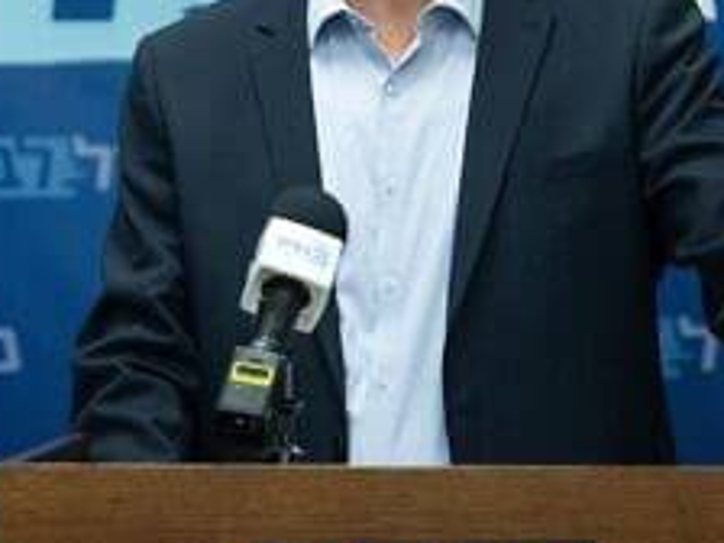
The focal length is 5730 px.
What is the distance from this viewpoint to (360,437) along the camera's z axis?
597 cm

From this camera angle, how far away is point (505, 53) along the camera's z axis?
610 centimetres

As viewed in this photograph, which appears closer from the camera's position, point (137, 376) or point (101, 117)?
point (137, 376)

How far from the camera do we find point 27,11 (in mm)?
8632

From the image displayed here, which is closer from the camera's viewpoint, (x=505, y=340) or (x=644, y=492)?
(x=644, y=492)

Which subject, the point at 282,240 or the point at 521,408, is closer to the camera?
the point at 282,240

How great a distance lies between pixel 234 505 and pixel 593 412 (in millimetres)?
1441

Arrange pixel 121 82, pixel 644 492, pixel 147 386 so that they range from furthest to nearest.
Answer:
pixel 121 82, pixel 147 386, pixel 644 492

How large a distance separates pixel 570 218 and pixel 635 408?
0.90ft

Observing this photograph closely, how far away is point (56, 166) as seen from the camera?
866 centimetres

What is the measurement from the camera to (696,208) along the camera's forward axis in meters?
5.89

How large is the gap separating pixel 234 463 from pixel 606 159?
4.31 feet

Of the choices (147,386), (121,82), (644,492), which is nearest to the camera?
(644,492)

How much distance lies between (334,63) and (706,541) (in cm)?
185

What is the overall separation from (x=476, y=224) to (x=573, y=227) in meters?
0.13

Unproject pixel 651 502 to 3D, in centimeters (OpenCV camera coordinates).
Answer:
(23, 19, 460)

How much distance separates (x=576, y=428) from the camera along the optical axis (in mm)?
6003

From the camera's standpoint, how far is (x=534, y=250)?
233 inches

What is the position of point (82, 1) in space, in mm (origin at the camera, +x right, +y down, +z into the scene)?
(-421, -407, 8631)

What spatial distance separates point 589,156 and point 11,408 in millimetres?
2829

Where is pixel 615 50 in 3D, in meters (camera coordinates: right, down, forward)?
(0.27, -0.24, 6.12)

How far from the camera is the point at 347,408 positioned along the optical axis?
595cm

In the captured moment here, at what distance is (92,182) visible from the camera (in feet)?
28.5
